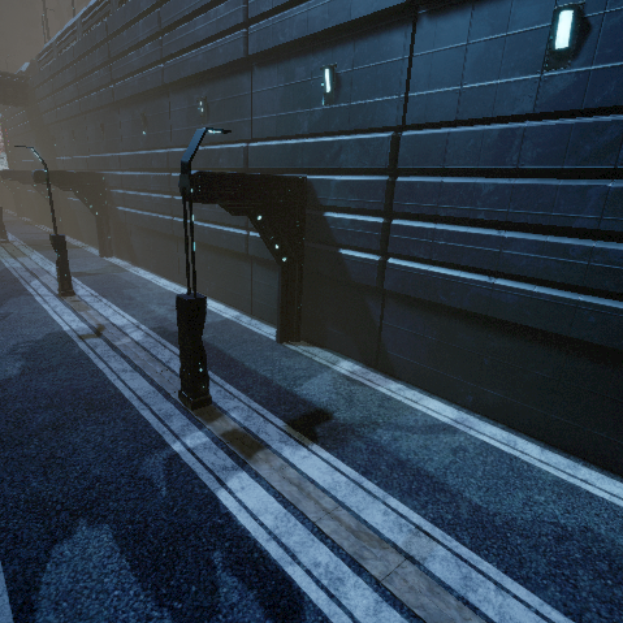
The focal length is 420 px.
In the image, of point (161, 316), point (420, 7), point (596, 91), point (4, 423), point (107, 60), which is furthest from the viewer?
point (107, 60)

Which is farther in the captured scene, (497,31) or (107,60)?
(107,60)

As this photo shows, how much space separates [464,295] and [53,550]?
8433 millimetres

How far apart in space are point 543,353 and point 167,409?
7795 millimetres

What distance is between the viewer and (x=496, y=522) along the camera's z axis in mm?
6304

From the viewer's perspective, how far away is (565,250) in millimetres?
7516

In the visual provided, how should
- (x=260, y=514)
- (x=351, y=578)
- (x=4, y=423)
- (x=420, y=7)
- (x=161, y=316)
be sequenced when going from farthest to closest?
(x=161, y=316)
(x=420, y=7)
(x=4, y=423)
(x=260, y=514)
(x=351, y=578)

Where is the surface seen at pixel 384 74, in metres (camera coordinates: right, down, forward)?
(1.64, -5.37, 9.91)

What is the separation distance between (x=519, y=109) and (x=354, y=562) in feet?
26.6

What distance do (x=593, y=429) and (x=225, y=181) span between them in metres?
9.36

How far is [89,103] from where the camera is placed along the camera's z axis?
24330mm

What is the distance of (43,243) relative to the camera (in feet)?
97.0

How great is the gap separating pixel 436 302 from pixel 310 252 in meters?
4.30

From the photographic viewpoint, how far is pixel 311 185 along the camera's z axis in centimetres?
1189

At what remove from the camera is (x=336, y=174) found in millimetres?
11442

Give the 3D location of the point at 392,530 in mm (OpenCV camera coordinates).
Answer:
(1185, 3245, 6033)

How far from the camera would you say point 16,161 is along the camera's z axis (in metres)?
44.7

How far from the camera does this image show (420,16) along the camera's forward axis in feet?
29.8

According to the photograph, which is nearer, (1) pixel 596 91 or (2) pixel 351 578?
(2) pixel 351 578

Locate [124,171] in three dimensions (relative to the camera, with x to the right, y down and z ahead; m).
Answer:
(-10.20, -7.56, 22.65)

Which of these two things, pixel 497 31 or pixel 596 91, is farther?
pixel 497 31

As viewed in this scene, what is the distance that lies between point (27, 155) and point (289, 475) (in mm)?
46954

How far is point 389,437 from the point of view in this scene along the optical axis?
8335 mm
